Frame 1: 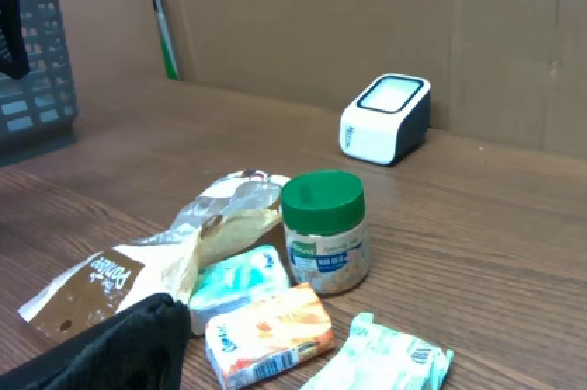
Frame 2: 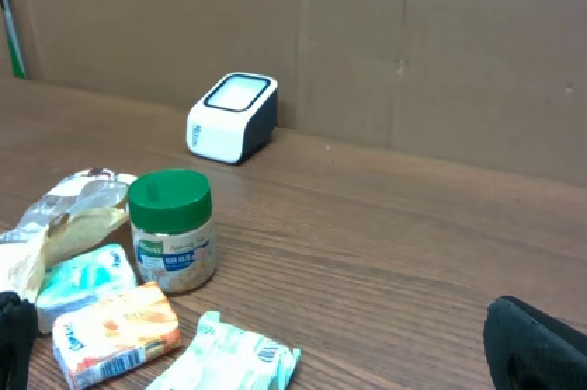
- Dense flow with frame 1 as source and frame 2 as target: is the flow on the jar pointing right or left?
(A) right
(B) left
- B
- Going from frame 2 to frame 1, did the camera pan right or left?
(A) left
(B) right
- A
